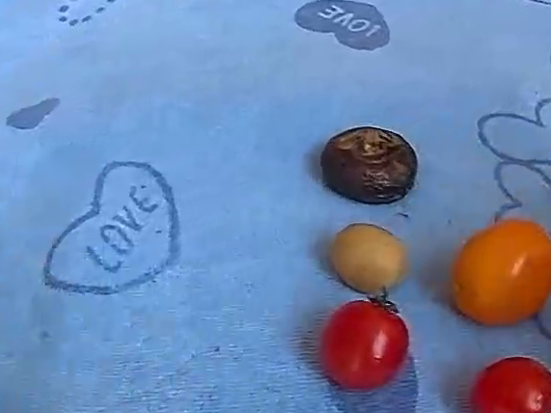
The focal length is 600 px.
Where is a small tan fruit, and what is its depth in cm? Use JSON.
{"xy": [365, 254], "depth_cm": 21.5}
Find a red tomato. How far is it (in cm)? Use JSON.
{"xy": [365, 341], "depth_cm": 18.5}
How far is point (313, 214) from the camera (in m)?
0.26
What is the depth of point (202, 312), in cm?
21.7
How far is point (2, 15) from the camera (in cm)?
40.7
